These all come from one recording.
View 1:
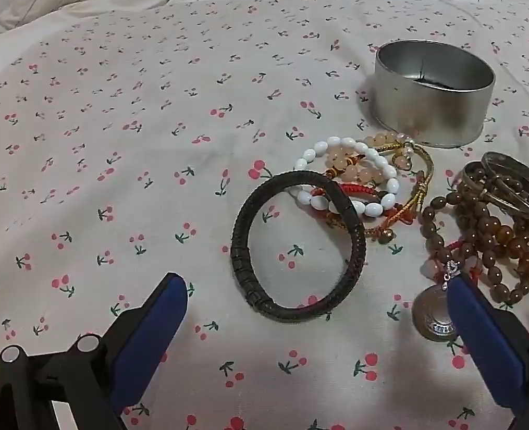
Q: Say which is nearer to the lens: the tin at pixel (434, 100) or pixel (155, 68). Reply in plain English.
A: Out of the tin at pixel (434, 100) and pixel (155, 68), closest to the camera is the tin at pixel (434, 100).
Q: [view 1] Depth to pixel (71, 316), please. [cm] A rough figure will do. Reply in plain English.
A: Relative to the camera, pixel (71, 316) sits at a depth of 16 cm.
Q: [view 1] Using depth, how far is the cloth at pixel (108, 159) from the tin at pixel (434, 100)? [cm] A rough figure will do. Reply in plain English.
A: The direct distance between the cloth at pixel (108, 159) and the tin at pixel (434, 100) works out to 24 cm.
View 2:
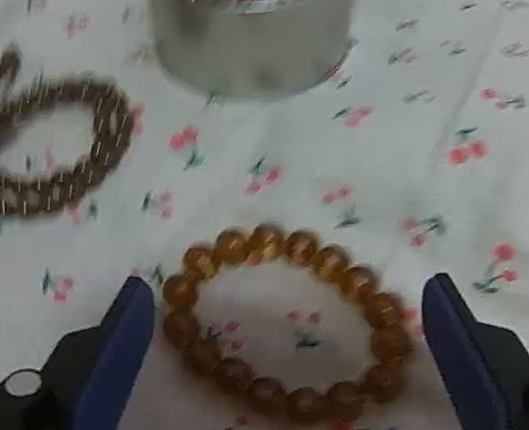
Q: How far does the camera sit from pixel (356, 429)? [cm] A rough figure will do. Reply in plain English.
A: From the lens, pixel (356, 429) is about 12 cm away.
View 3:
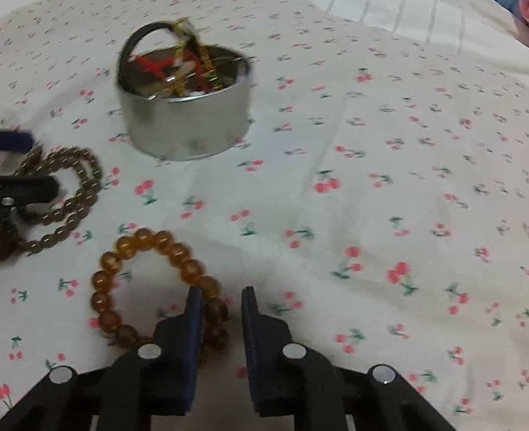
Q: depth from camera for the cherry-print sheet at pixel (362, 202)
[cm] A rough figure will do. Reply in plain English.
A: The picture puts the cherry-print sheet at pixel (362, 202) at a depth of 15 cm.
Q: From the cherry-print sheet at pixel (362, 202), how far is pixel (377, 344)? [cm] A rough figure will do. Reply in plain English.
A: Between the cherry-print sheet at pixel (362, 202) and pixel (377, 344), the distance is 7 cm.
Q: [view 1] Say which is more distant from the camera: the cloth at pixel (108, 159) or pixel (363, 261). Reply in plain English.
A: Of the cloth at pixel (108, 159) and pixel (363, 261), the one sitting further away is the cloth at pixel (108, 159).
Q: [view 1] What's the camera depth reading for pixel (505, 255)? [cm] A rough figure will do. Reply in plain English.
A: Seen from the camera, pixel (505, 255) lies at a depth of 14 cm.
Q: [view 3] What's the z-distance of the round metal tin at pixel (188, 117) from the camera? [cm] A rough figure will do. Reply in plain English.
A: The distance from the camera to the round metal tin at pixel (188, 117) comes out to 16 cm.
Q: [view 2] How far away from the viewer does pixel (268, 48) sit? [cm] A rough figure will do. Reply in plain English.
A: Pixel (268, 48) appears at a camera distance of 18 cm.
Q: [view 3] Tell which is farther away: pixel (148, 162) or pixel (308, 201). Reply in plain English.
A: Of pixel (148, 162) and pixel (308, 201), the one with the larger depth is pixel (148, 162).
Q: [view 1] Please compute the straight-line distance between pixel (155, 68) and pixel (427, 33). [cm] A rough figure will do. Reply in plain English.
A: distance from pixel (155, 68) to pixel (427, 33) is roughly 31 cm
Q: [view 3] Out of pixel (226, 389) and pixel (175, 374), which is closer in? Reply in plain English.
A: When pixel (226, 389) and pixel (175, 374) are compared by distance to the camera, the closer is pixel (175, 374).
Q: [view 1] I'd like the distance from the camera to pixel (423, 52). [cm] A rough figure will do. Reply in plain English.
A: Seen from the camera, pixel (423, 52) lies at a depth of 23 cm.
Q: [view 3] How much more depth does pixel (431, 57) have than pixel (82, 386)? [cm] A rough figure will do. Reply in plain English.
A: Along the optical axis, pixel (431, 57) is offset behind pixel (82, 386) by 20 cm.
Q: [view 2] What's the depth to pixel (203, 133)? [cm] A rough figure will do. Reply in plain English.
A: Along the camera's viewing axis, pixel (203, 133) is 19 cm out.
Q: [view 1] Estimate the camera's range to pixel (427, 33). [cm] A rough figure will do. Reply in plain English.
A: The distance between the lens and pixel (427, 33) is 29 cm.
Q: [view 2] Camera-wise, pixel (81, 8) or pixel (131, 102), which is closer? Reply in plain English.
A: For pixel (81, 8) versus pixel (131, 102), closer to the camera is pixel (131, 102).
